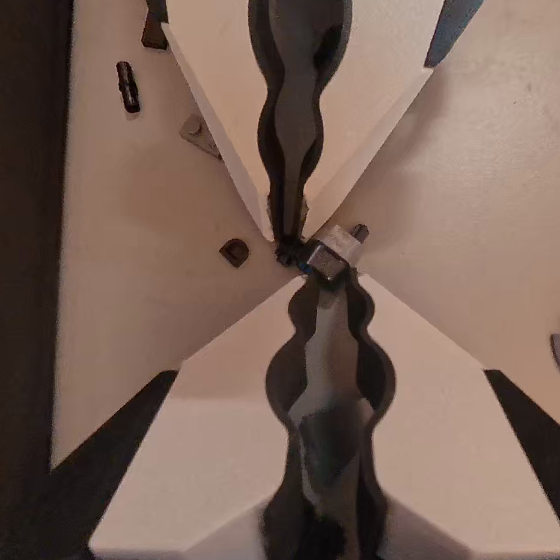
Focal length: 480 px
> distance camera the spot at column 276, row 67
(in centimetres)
12.7 centimetres
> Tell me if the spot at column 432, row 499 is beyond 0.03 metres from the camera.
Yes
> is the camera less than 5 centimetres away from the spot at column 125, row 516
No
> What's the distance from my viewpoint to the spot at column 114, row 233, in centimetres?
17.1 centimetres
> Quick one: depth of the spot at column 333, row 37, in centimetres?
16.7 centimetres
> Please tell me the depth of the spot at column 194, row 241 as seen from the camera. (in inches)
6.5 inches
